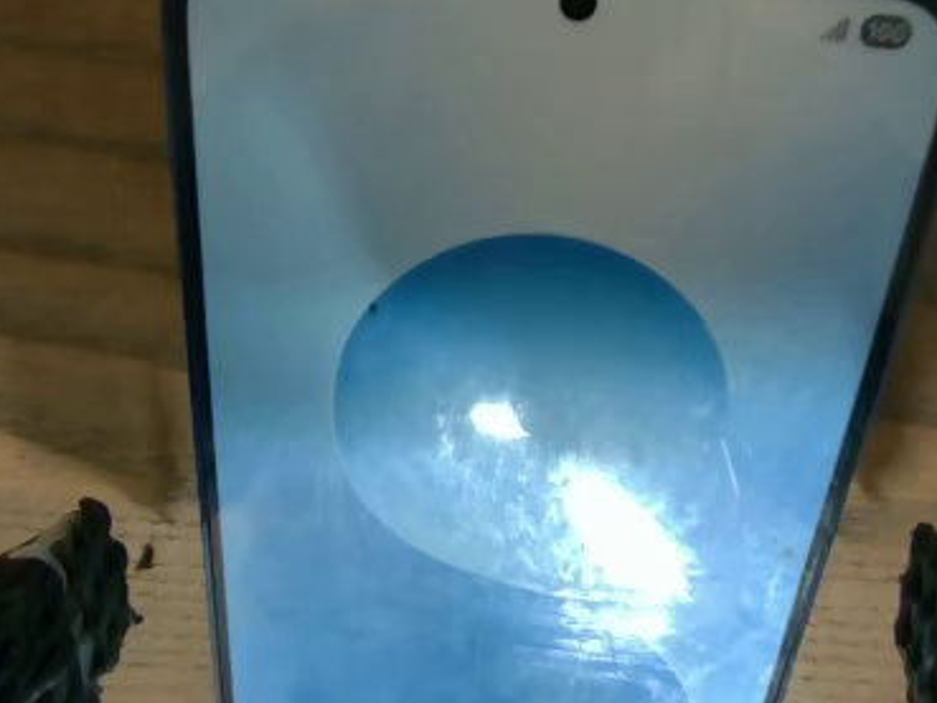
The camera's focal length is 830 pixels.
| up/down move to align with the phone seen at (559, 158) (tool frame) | Up by 0.05 m. |
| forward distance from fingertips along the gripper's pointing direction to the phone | 0.01 m. |
